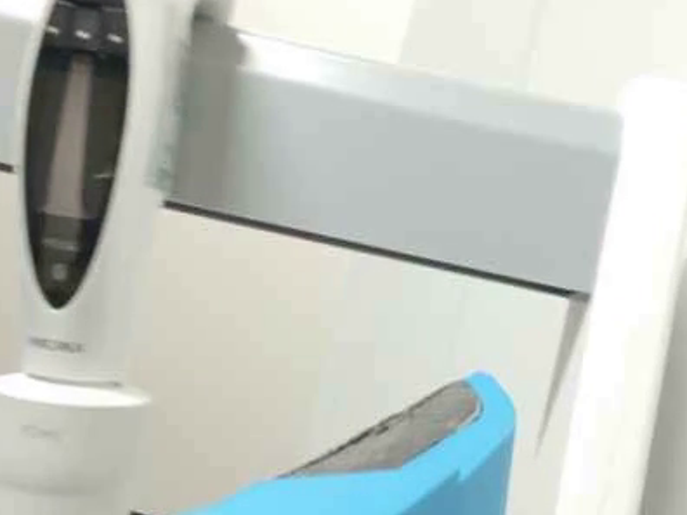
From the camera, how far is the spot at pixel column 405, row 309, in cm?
42.4
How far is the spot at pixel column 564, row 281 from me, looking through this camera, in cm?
19.5
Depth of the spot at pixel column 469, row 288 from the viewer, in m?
0.355
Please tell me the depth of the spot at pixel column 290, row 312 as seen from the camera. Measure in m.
0.902
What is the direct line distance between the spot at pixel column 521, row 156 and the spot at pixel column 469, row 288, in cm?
16.2
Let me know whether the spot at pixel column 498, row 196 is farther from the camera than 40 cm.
no
